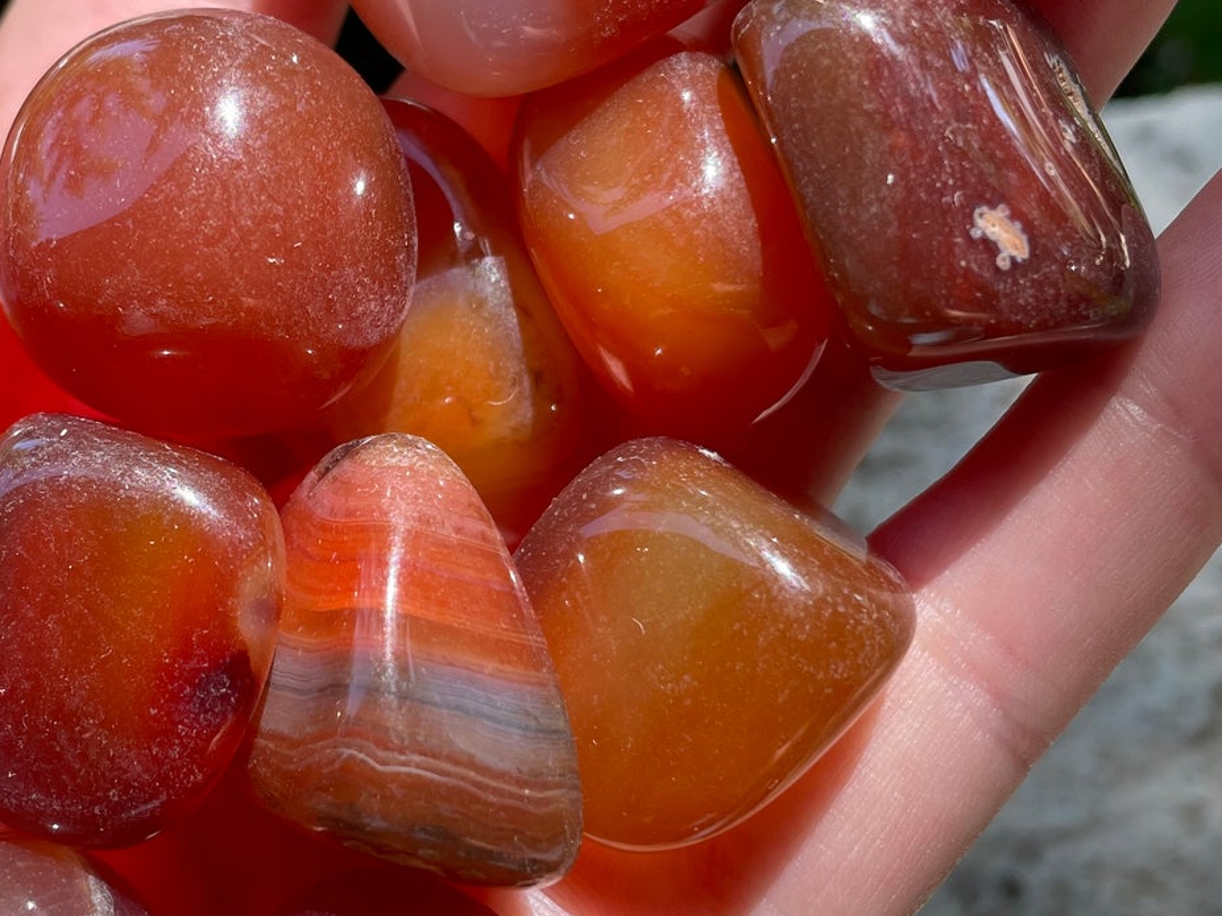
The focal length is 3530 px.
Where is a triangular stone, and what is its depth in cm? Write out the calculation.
Location: (411, 678)
Edges: (346, 448), (468, 875)
Span in pixels = sqrt((468 - 346)^2 + (875 - 448)^2) = 444 px
Actual span: about 2.4 cm
Depth = focal length * actual span / span in pixels = 3530 * 2.4 / 444 = 19.1 cm
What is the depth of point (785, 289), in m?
0.203
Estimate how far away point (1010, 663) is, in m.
0.207
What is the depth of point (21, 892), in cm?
19.3
